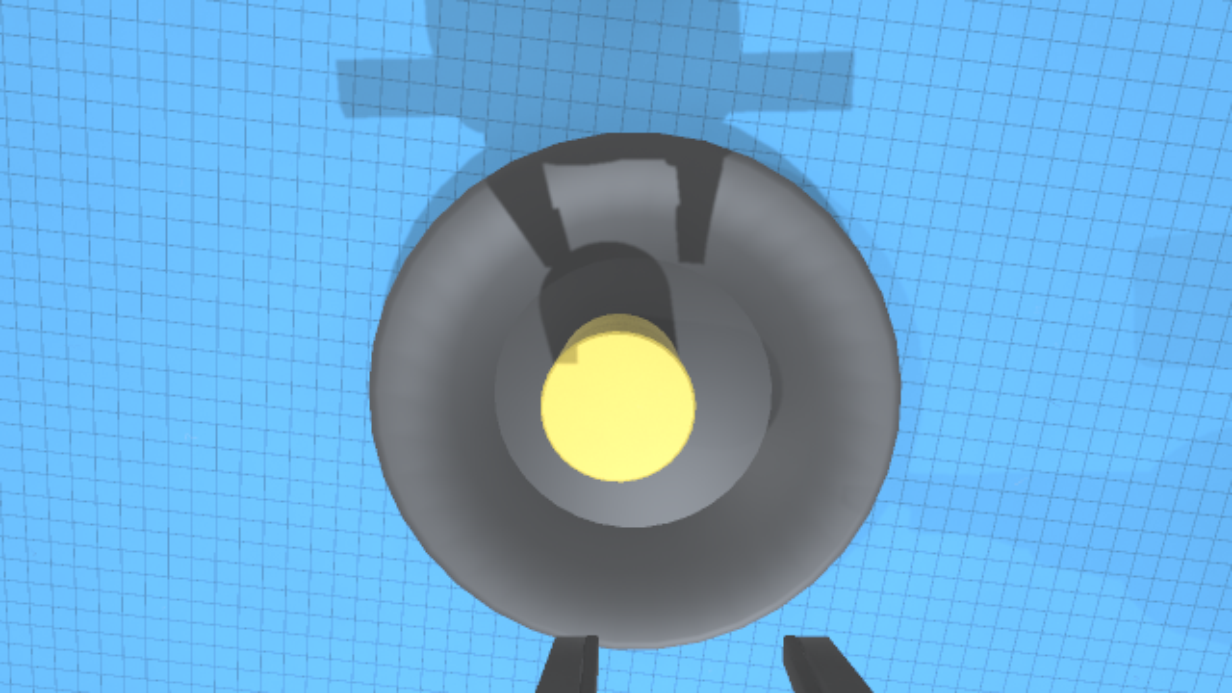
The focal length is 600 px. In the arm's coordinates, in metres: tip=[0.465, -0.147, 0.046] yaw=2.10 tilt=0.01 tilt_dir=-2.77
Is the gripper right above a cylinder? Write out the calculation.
Cylinder: at (618, 399)
Spot straight below the gripper: (655, 438)
Offset right in the picture ≈ -0.012 m
Offset up in the picture ≈ 0.025 m
Picture right, in the arm's axes = (cos(yaw), sin(yaw)) = (cos(2.10), sin(2.10)) = (-0.505, 0.863)
Picture up, in the arm's axes = (-sin(yaw), cos(yaw)) = (-0.863, -0.505)
Move = offset right × picture right + offset up × picture up = -0.012 × (-0.505, 0.863) + 0.025 × (-0.863, -0.505) = (-0.016, -0.023) m
Target = tip + move = (0.465, -0.147) + (-0.016, -0.023) = (0.449, -0.170) m
Length of the move = √((-0.016)² + (-0.023)²) = 0.028 m
Lined up (within 0.02 m)? 0.028 ≥ 0.02, so no
